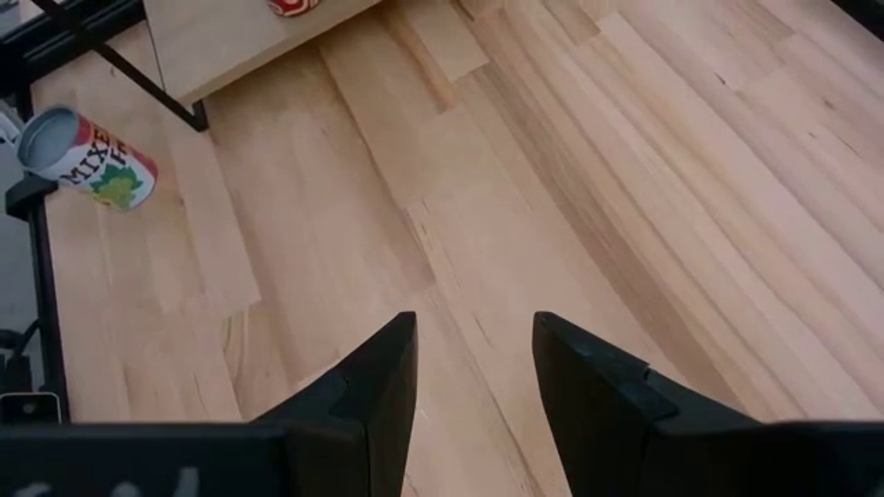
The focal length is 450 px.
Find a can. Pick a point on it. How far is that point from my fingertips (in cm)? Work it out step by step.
Where the fingertips would meet: at (481, 328), depth ≈ 10.9 cm
Can: at (69, 151), depth ≈ 37.2 cm
Ahead = object depth - fingertip depth = 37.2 - 10.9 = 26.3 cm
Right of the fingertips ≈ -31.9 cm
Down from the fingertips ≈ -10.3 cm
Distance = √(ahead² + right² + down²) = √(26.3² + (-31.9)² + (-10.3)²) = 42.6 cm
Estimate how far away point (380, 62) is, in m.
0.439
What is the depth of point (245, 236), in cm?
40.5
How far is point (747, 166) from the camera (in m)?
0.332
